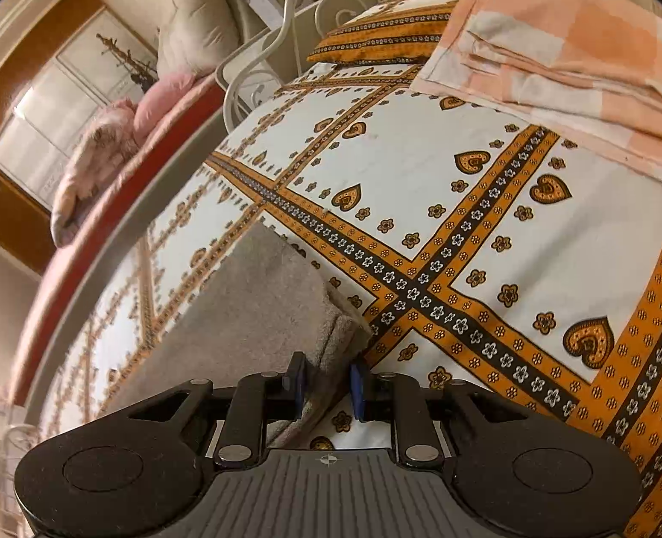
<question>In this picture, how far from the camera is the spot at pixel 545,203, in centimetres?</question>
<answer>15.4 cm</answer>
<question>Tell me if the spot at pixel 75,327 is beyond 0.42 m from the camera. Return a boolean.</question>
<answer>True</answer>
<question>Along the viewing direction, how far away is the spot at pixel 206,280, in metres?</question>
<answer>0.292 m</answer>
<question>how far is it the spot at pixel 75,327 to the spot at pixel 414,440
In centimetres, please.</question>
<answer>135.4 cm</answer>
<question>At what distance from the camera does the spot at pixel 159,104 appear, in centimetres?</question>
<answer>100.4 cm</answer>
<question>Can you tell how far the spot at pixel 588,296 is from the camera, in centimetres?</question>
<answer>11.7 cm</answer>
